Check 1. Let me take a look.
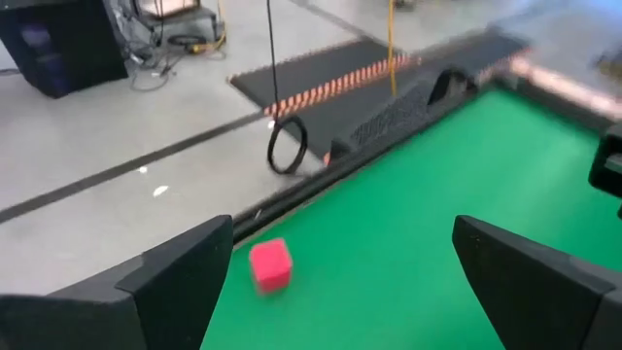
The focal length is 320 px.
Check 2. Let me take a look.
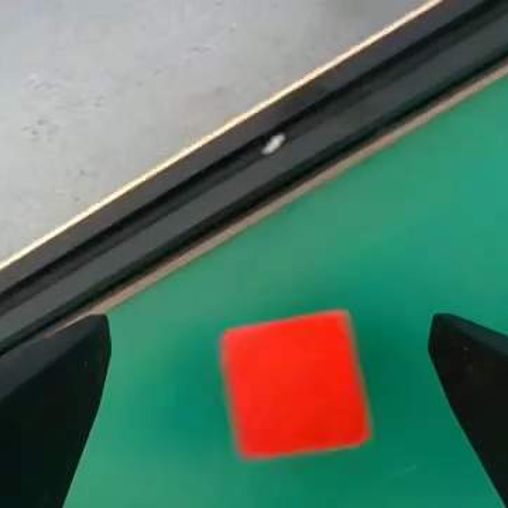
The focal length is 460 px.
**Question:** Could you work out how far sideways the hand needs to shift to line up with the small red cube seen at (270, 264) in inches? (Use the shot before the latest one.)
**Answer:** Best guess: 1.9 in to the left.

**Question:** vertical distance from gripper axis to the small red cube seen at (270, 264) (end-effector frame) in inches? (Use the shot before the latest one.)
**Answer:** 4.4 in down.

